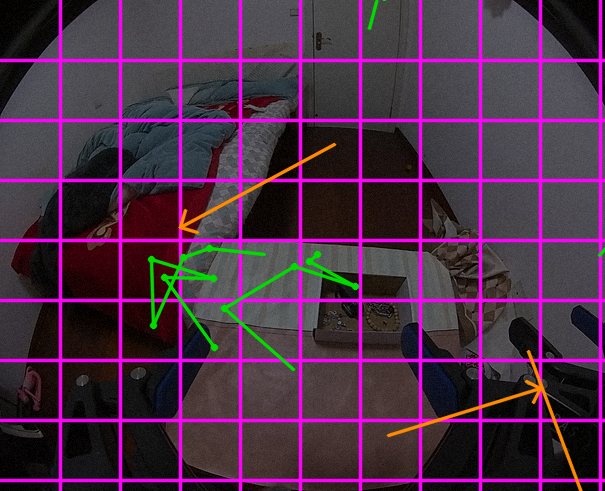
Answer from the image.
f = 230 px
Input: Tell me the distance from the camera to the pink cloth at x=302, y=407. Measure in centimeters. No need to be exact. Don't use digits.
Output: Thirty-four centimetres
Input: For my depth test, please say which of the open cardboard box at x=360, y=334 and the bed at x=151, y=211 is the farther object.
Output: The bed
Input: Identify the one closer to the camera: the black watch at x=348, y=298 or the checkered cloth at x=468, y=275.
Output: The black watch
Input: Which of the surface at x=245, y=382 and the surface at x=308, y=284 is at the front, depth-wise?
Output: The surface at x=245, y=382
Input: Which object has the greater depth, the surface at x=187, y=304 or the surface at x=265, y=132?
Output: The surface at x=265, y=132
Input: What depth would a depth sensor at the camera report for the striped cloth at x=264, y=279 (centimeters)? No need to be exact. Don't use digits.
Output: Fifty-one centimetres
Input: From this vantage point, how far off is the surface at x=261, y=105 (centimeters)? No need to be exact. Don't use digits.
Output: One hundred twenty-three centimetres
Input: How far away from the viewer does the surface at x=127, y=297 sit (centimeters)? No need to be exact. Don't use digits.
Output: Fifty centimetres
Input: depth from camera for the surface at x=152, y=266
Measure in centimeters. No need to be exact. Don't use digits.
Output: Forty-six centimetres
